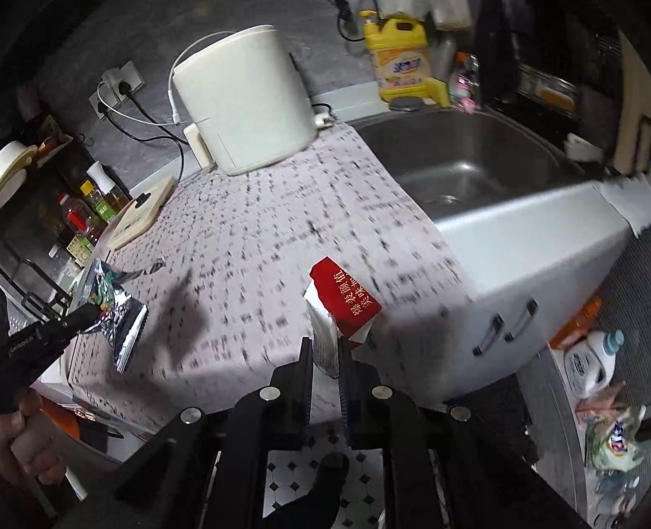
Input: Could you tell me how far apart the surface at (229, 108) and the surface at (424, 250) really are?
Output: Somewhere around 0.362 m.
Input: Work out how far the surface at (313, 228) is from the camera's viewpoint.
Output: I'd estimate 0.297 m.
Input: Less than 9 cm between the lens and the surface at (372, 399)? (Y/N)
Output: Y.
